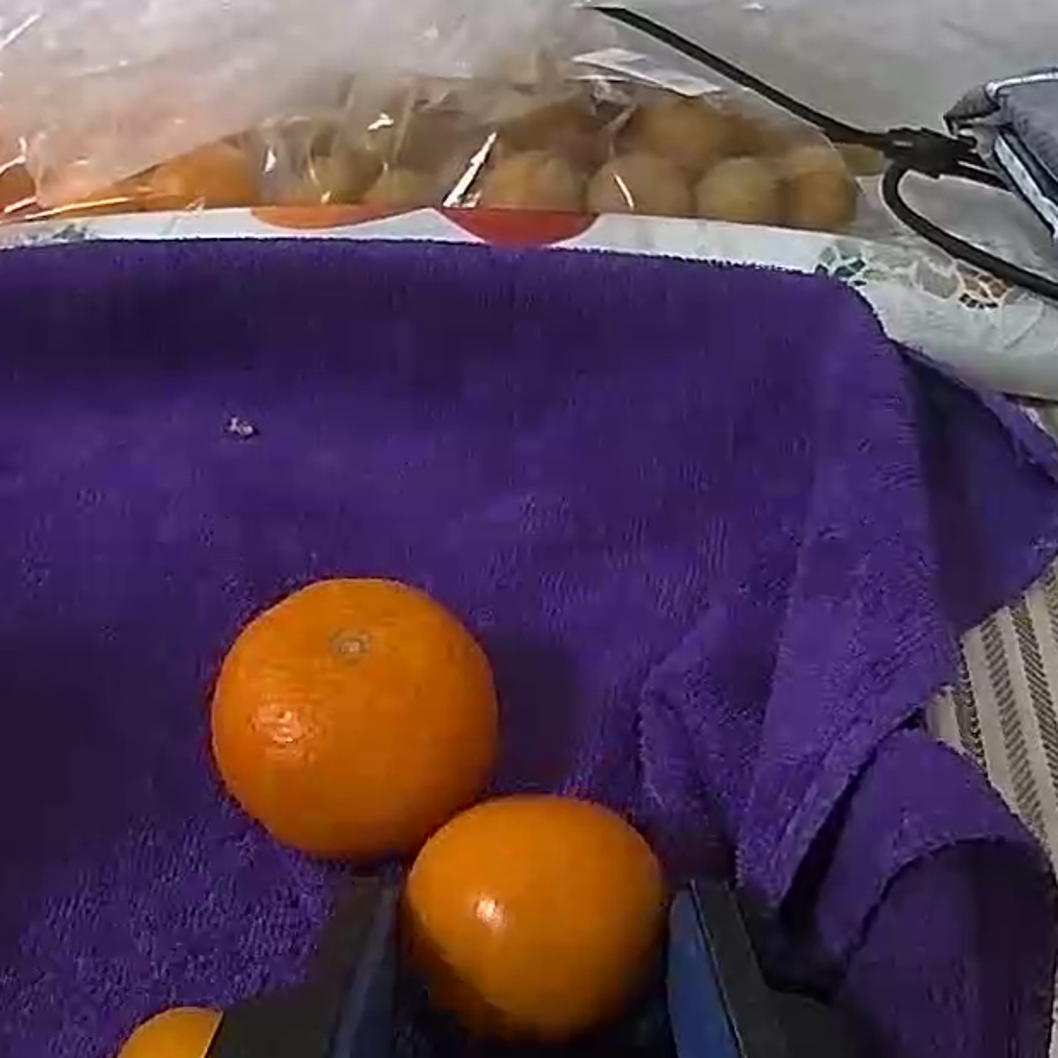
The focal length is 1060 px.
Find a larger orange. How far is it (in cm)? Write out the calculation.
Position in the image: (353, 713)
Edges: (241, 810), (464, 629)
Size in the image = √((464 - 241)² + (810 - 629)²) = 287 px
Real size ≈ 3.9 cm
Distance from the camera = focal length × real size / size in the image = 1060 × 3.9 / 287 = 14.4 cm
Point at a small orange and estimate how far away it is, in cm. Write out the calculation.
Position in the image: (531, 913)
Edges: (404, 898), (661, 936)
Size in the image = √((661 - 404)² + (936 - 898)²) = 260 px
Real size ≈ 2.9 cm
Distance from the camera = focal length × real size / size in the image = 1060 × 2.9 / 260 = 11.8 cm
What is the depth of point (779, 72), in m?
0.26
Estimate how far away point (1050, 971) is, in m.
0.11
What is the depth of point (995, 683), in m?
0.17
